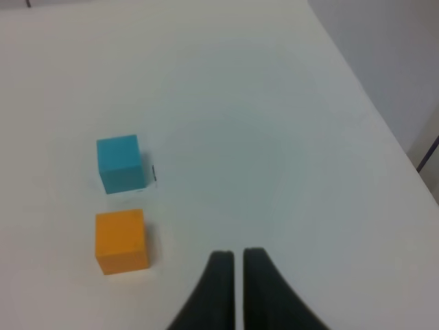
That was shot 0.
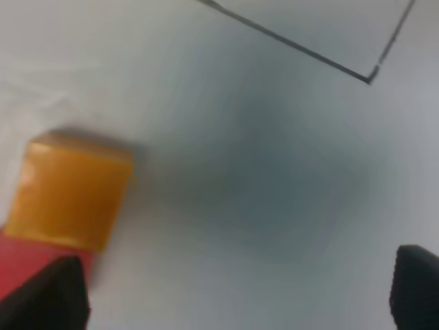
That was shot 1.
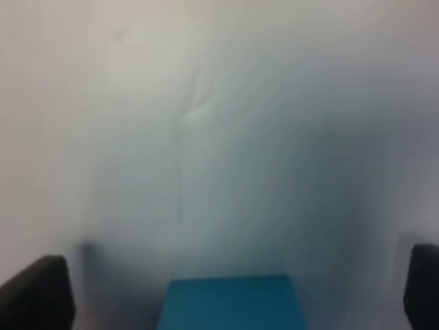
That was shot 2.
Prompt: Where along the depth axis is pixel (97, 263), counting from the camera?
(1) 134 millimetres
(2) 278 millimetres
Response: (1)

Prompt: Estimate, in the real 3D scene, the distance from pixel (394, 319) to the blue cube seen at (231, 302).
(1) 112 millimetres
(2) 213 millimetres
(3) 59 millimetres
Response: (3)

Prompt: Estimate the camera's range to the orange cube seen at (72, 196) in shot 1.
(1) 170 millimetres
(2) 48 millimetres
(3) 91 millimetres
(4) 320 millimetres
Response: (1)

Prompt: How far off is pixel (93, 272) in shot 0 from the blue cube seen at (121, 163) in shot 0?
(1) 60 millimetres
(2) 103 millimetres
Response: (2)

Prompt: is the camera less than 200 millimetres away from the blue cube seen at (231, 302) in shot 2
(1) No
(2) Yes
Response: (2)

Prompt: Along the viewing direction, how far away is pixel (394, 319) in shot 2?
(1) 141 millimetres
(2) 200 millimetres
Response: (1)

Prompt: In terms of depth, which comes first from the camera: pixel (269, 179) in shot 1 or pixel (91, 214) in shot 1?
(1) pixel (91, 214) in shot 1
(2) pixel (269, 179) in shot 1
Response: (1)

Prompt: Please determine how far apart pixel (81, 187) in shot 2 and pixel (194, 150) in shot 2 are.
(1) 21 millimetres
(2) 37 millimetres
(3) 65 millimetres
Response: (2)

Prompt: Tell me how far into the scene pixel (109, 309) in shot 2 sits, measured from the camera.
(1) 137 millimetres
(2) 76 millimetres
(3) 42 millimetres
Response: (1)

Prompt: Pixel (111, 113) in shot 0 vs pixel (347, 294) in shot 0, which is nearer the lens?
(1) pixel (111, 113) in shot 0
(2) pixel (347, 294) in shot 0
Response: (2)

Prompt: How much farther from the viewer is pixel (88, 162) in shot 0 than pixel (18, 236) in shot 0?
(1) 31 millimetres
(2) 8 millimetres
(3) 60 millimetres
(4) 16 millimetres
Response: (3)

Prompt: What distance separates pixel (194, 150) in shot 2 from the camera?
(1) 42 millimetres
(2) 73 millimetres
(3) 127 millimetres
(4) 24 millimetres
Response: (3)

